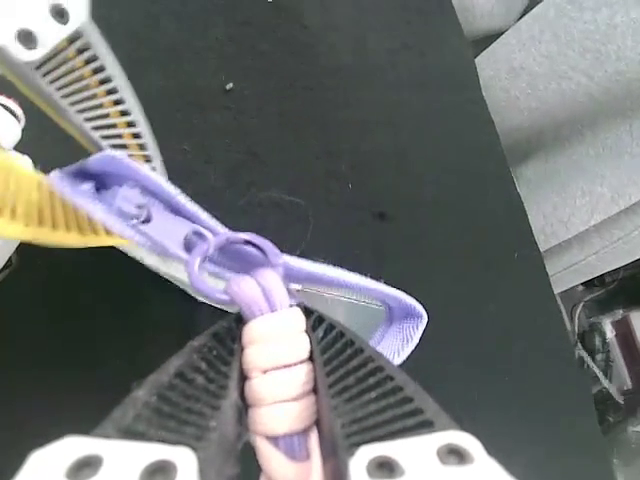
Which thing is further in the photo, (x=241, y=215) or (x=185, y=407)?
(x=241, y=215)

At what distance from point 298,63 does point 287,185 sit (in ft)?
0.347

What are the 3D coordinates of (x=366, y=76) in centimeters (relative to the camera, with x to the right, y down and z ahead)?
(4.4, -13.5, 38.7)

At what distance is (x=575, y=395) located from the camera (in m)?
0.399

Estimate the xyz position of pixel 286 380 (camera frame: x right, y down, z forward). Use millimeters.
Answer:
(-7, 34, 107)

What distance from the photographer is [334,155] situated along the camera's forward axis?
1.164 feet

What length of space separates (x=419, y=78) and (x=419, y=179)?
9.9 centimetres

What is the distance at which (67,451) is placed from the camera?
7.2 cm

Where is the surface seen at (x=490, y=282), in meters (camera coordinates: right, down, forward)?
(0.150, 0.040, 0.387)

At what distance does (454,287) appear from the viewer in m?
0.371

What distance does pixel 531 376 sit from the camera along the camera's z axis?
15.07 inches

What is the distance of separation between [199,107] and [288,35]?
10.3cm

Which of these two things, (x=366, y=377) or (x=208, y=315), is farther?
(x=208, y=315)

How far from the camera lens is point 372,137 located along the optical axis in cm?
37.4

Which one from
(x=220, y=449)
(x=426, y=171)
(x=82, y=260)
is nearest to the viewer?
(x=220, y=449)

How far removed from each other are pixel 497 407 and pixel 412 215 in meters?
0.167

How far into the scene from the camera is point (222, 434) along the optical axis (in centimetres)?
8.7

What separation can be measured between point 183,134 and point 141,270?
0.096m

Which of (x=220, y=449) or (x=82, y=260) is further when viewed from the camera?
(x=82, y=260)

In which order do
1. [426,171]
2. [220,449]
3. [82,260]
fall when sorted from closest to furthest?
[220,449]
[82,260]
[426,171]

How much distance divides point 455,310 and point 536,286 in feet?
0.314

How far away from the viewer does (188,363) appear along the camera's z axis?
102 millimetres

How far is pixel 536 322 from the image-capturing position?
39.8 centimetres
